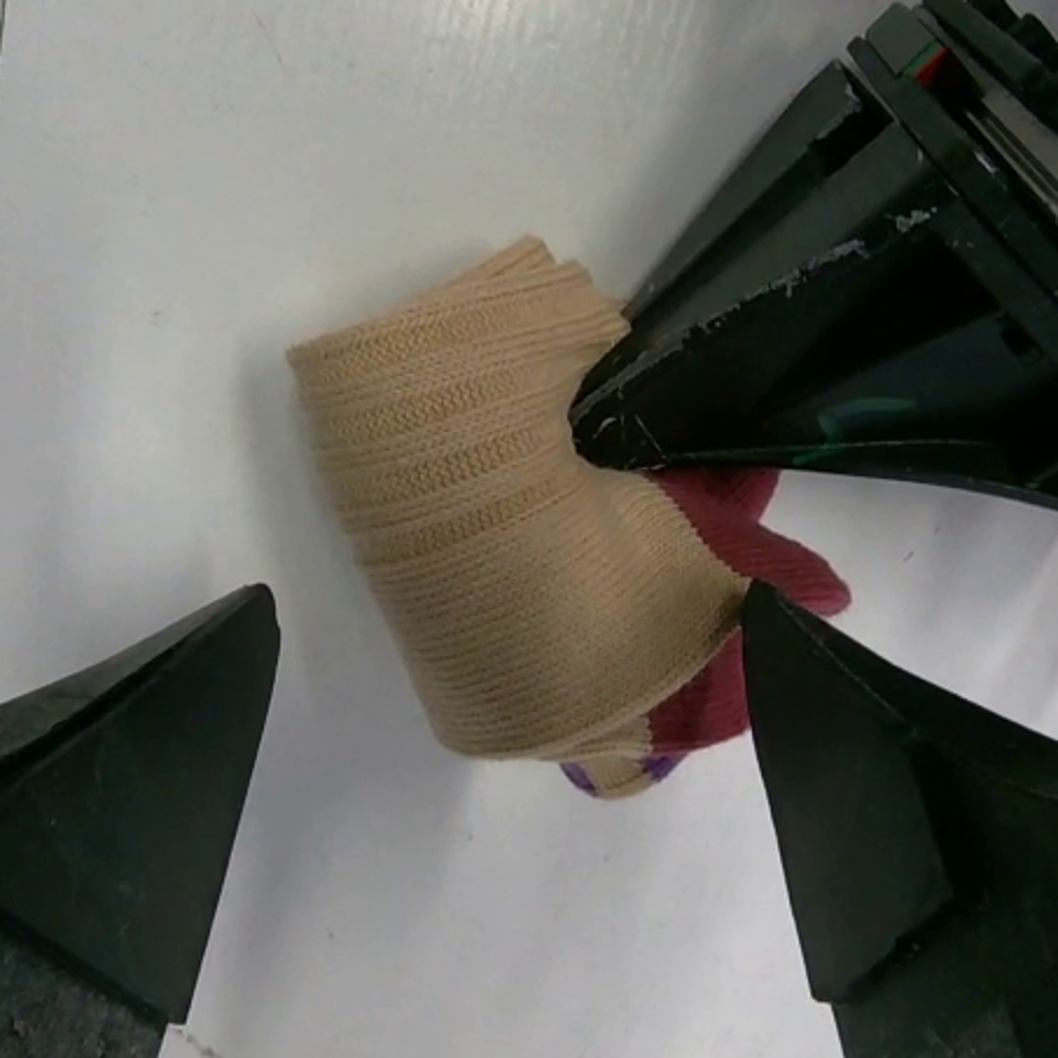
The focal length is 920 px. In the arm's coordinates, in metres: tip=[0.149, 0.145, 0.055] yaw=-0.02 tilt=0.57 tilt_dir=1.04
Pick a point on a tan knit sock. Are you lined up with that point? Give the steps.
Tan knit sock: at (552, 596)
Where the gripper would land: (504, 606)
Gap right in the picture: about 0.008 m
Gap up in the picture: about 0.002 m
Picture right, in the arm's axes = (cos(yaw), sin(yaw)) = (cos(-0.02), sin(-0.02)) = (1.000, -0.020)
Picture up, in the arm's axes = (-sin(yaw), cos(yaw)) = (0.020, 1.000)
Move = gap right * picture right + gap up * picture up = 0.008 * (1.000, -0.020) + 0.002 * (0.020, 1.000) = (0.008, 0.002) m
Target = tip + move = (0.149, 0.145) + (0.008, 0.002) = (0.157, 0.147) m
Length of the move = sqrt(0.008^2 + 0.002^2) = 0.008 m
Lined up (within 0.02 m)? 0.008 < 0.02, so yes
